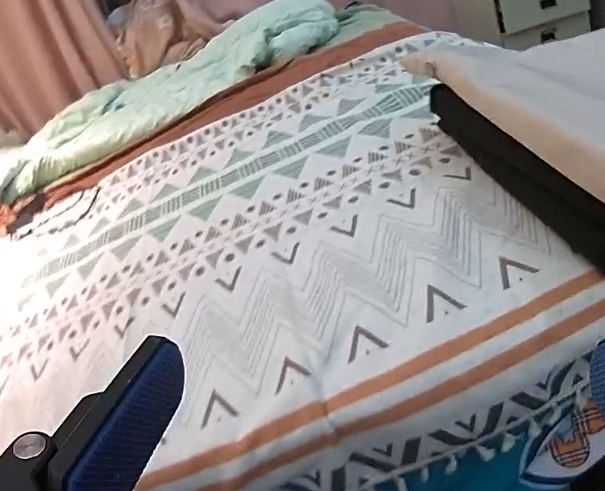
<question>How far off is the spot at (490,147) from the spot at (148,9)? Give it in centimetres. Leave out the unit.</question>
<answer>175.1</answer>
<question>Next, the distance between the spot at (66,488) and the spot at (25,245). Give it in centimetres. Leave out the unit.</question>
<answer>119.3</answer>
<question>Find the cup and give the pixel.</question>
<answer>No cup visible</answer>
